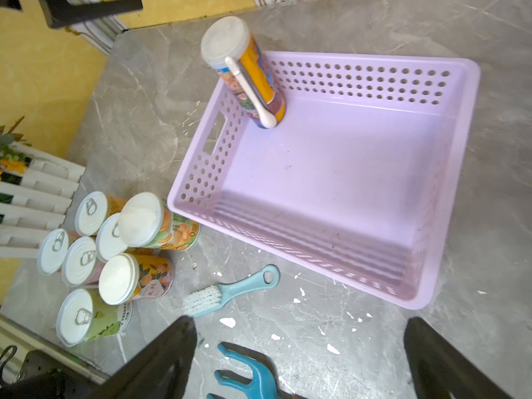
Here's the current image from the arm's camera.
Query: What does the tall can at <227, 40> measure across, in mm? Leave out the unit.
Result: 68
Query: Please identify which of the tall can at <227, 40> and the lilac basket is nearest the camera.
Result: tall can
